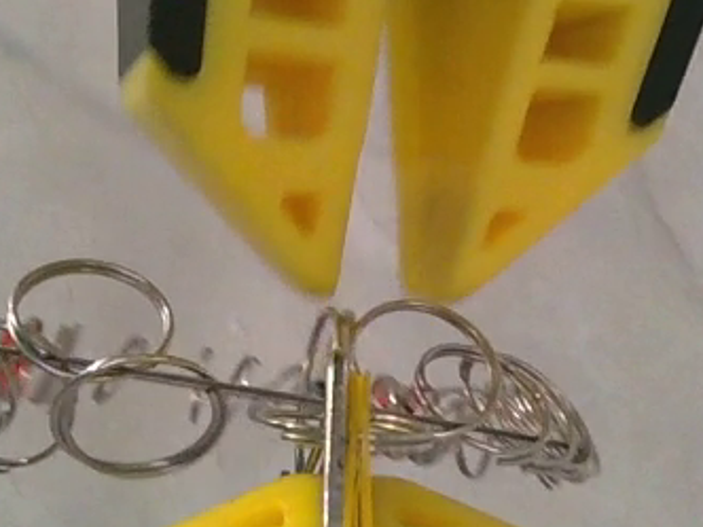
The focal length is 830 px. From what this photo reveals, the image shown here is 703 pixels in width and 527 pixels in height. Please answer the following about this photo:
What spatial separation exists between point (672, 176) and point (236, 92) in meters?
0.39

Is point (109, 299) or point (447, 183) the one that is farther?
point (109, 299)

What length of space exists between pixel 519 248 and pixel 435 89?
27mm

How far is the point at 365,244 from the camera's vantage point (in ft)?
1.23

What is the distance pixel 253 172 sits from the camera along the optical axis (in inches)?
3.72

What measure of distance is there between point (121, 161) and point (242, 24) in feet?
0.92

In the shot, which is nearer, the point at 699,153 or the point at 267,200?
the point at 267,200

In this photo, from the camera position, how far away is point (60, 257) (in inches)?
13.20

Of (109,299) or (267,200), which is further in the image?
(109,299)

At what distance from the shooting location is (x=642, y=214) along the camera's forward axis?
16.75 inches

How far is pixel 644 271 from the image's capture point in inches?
16.45

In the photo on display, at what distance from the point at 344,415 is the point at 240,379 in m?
0.27

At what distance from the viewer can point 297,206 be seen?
10.0 centimetres

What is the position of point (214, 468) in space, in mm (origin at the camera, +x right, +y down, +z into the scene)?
(-55, 82, 336)

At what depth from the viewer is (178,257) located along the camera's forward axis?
13.77 inches

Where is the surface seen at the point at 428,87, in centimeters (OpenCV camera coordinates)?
(1.1, -2.6, 12.3)

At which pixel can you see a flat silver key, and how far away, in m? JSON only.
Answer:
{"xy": [337, 445], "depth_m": 0.084}

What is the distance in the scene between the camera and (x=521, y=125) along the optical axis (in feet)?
0.37
